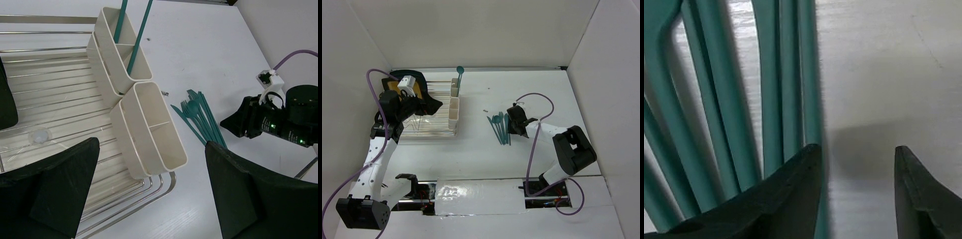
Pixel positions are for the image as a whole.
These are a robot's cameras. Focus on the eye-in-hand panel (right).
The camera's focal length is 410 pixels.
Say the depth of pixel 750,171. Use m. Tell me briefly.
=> The z-distance from the camera to pixel 750,171 is 0.169 m.
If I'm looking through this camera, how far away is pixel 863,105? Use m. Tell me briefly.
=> The distance from the camera to pixel 863,105 is 0.154 m.
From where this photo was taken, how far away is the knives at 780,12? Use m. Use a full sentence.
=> In camera coordinates, the knives at 780,12 have a depth of 0.150 m.
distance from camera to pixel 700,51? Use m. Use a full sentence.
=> The distance from the camera to pixel 700,51 comes out to 0.159 m.
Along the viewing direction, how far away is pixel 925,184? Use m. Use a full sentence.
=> From the viewpoint of this photo, pixel 925,184 is 0.100 m away.
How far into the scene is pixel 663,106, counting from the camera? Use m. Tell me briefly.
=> The distance from the camera to pixel 663,106 is 0.168 m.
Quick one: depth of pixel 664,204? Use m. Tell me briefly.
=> In camera coordinates, pixel 664,204 has a depth of 0.182 m.
